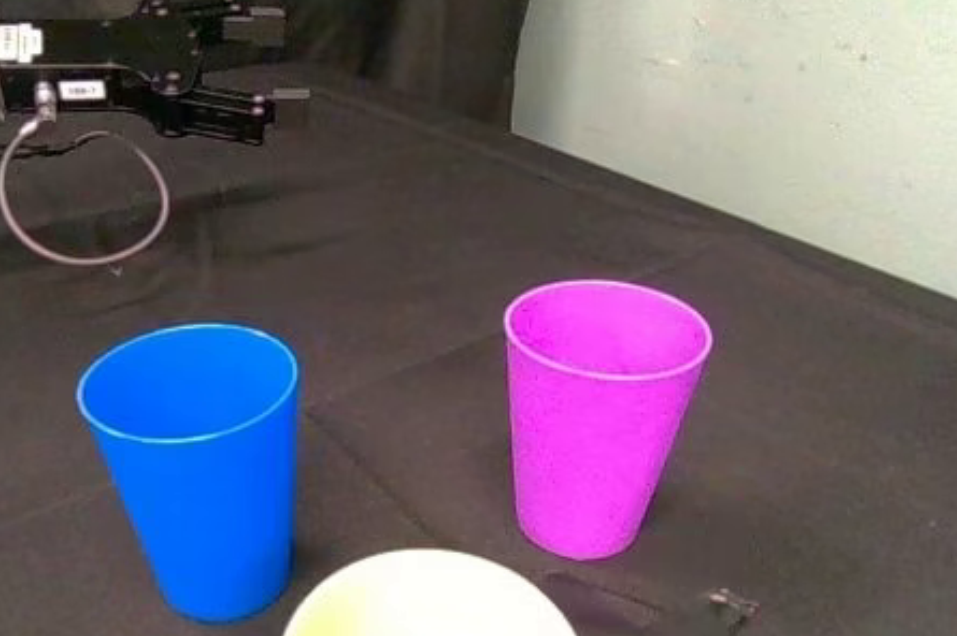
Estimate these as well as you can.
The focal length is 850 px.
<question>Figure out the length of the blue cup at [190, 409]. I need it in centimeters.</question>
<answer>It measures roughly 9.4 cm.</answer>
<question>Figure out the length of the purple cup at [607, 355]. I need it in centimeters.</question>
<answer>It measures roughly 9.4 cm.</answer>
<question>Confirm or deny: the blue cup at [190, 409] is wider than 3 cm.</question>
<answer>yes</answer>
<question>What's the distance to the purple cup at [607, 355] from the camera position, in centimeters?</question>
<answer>The purple cup at [607, 355] sits about 30.1 cm away.</answer>
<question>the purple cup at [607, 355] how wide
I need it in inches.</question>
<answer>That'd be about 2.1 in.</answer>
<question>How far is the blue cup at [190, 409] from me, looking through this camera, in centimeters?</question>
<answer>The depth is 28.2 cm.</answer>
